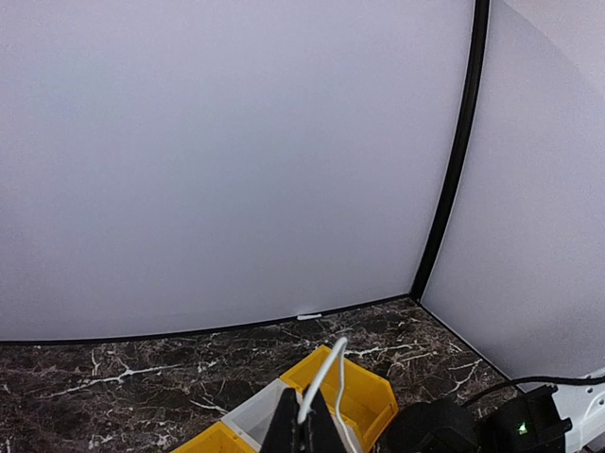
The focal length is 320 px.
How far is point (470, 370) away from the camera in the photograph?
2.016 feet

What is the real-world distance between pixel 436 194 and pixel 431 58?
0.364 metres

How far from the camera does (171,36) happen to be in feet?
1.411

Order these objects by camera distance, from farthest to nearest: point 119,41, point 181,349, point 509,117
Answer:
point 509,117
point 181,349
point 119,41

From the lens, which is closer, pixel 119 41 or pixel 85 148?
pixel 119 41

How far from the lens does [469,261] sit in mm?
785

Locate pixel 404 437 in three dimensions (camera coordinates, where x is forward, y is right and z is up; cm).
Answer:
(23.8, 9.9, -18.9)

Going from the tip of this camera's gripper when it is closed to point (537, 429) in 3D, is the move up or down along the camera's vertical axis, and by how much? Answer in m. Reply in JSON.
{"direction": "down", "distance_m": 0.124}

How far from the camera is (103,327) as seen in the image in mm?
577

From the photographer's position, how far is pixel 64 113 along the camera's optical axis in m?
0.406

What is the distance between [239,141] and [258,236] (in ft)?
0.646

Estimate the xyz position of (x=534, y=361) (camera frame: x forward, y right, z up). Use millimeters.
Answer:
(582, 575, -321)

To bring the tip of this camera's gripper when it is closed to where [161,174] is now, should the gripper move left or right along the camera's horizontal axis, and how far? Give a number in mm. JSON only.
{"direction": "left", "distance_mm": 231}

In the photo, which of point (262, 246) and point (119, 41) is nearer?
point (119, 41)

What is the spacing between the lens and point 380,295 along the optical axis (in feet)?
2.942

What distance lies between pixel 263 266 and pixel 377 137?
374 millimetres

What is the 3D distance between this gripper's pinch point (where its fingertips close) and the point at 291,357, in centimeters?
57.1

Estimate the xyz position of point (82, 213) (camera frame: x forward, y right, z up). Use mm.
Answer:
(482, -369, 25)

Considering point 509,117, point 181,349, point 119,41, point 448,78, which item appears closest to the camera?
point 119,41

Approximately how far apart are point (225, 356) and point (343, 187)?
428 mm

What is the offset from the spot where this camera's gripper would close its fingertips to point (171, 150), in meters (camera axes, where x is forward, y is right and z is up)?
(0.418, -0.210, 0.185)

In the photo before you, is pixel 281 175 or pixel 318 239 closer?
pixel 281 175

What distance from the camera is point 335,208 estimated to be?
0.702m

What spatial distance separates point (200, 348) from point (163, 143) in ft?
1.305

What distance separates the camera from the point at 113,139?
1.511 ft

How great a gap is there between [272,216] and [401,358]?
417 millimetres

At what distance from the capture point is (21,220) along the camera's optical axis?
430 millimetres
